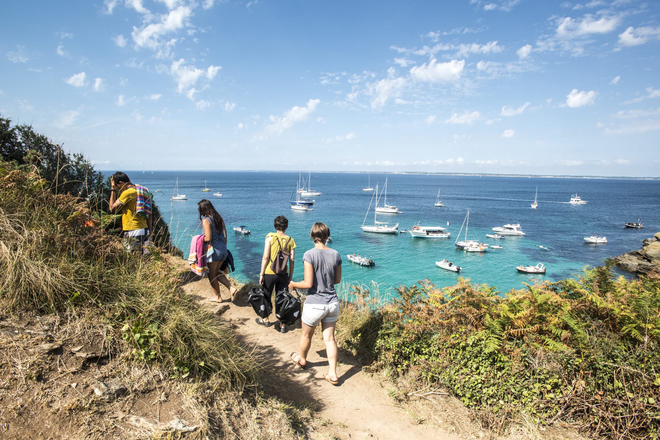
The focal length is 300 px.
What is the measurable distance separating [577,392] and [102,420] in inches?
176

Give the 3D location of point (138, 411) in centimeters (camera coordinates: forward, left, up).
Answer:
(243, 155, -155)

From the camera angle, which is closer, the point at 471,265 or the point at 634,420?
the point at 634,420

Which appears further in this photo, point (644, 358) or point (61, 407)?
point (644, 358)

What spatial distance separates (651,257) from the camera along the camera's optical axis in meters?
30.8

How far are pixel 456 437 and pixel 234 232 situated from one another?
39755 millimetres

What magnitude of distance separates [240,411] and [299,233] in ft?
129

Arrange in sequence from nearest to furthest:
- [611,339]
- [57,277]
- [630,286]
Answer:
[57,277] < [611,339] < [630,286]

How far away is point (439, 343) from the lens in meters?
4.03

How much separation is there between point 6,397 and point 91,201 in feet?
17.2

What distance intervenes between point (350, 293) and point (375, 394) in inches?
120

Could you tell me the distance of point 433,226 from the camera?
53.6 m

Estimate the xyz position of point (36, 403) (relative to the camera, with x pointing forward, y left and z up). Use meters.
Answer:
(2.17, 2.12, -1.32)

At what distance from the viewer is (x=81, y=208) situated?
354 centimetres

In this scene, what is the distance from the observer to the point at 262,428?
2.80m

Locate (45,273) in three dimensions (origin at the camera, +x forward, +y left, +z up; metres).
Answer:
(2.76, 2.60, -0.49)

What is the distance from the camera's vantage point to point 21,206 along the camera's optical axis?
10.5ft

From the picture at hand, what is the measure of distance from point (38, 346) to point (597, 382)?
5353 mm

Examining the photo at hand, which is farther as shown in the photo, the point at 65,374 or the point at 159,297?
the point at 159,297

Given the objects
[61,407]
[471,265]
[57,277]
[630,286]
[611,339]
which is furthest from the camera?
[471,265]

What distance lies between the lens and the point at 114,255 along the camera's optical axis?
3502mm

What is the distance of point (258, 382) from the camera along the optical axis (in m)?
3.45

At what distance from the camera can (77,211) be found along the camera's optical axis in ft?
11.4
